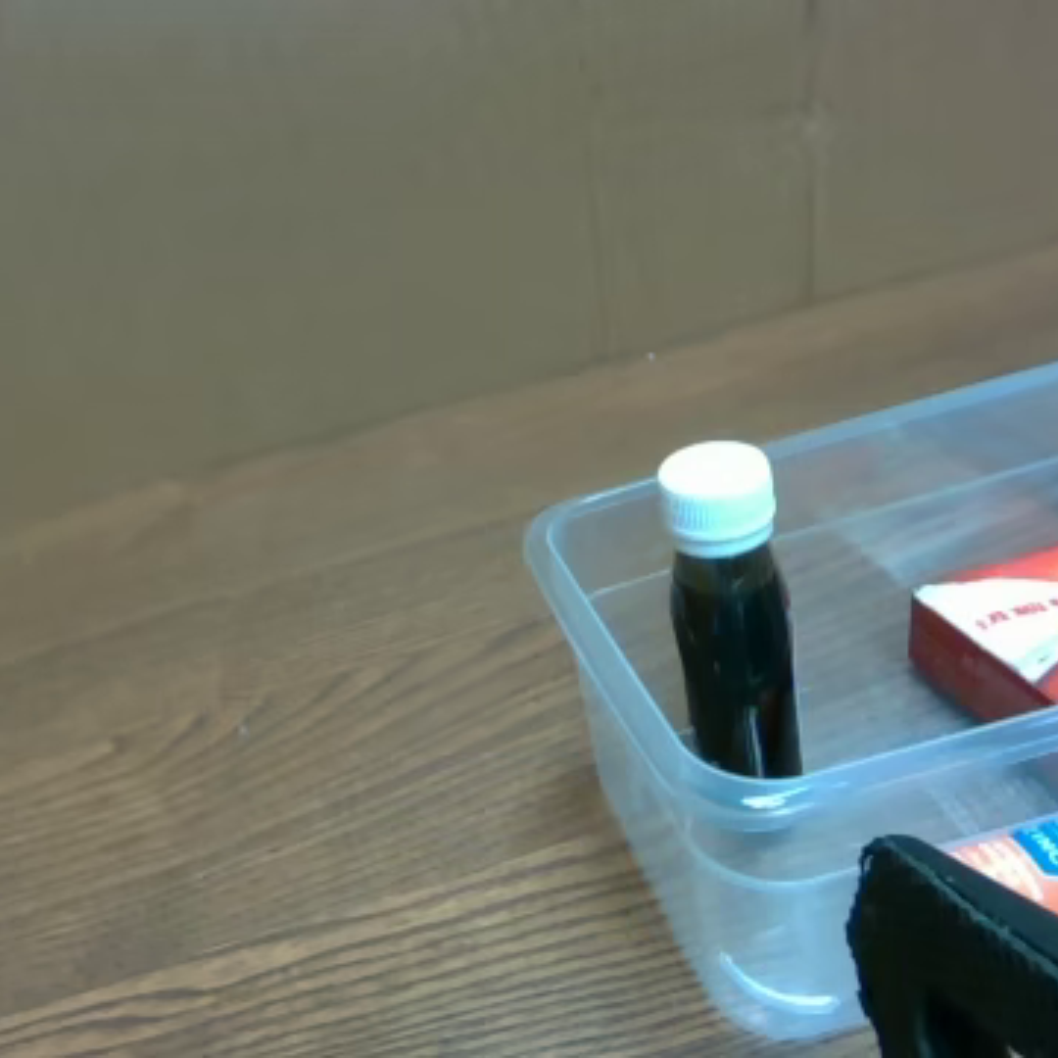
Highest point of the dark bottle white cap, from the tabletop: 11.7 centimetres
